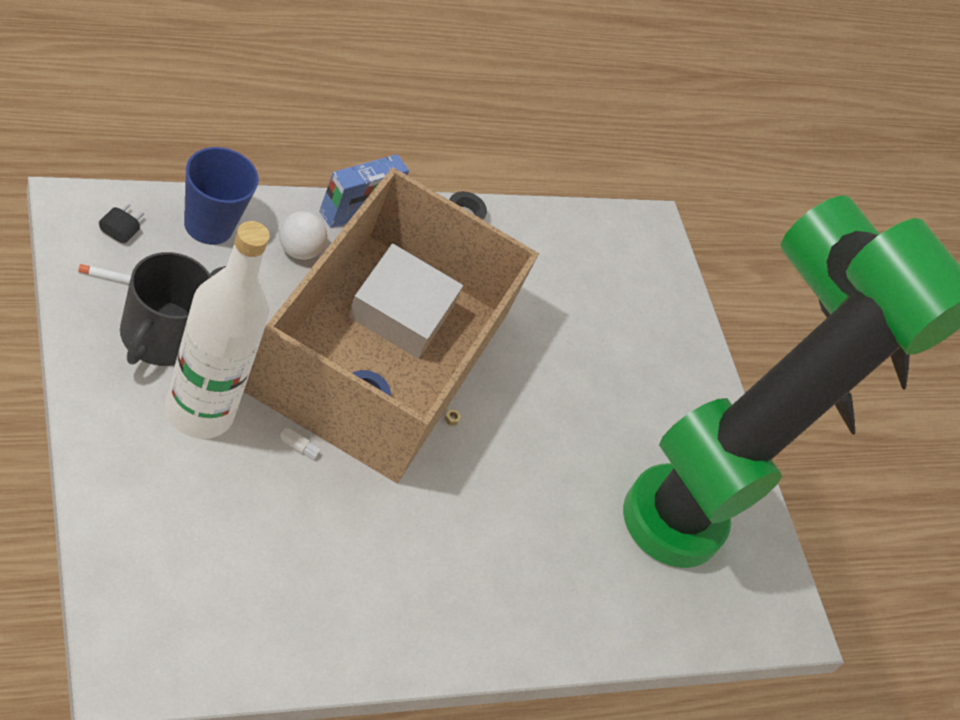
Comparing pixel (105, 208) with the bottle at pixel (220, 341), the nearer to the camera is the bottle at pixel (220, 341).
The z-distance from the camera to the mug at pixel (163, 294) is 179 centimeters.
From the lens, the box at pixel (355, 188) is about 190 centimeters away.
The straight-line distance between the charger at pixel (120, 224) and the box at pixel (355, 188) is 28 centimeters.
